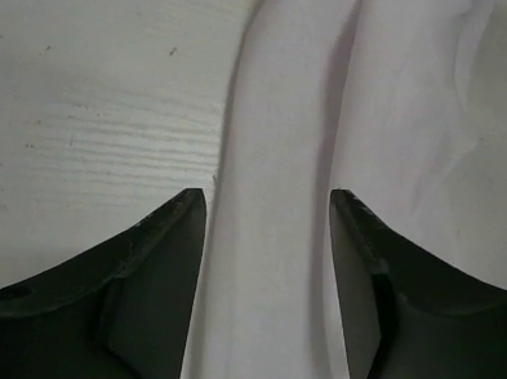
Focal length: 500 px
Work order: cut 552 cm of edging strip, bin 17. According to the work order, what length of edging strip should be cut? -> The work order calls for 552 cm of edging strip.
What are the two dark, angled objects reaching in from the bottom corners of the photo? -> They are the fingers of a gripper.
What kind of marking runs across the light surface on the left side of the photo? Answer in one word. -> Grain
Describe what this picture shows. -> A pale, folded piece of cloth lies on a light wood-grained surface, with two black gripper fingers on either side at the bottom.
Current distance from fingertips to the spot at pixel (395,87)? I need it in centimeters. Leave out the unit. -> 19.0
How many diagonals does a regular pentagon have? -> A regular pentagon has five diagonals.
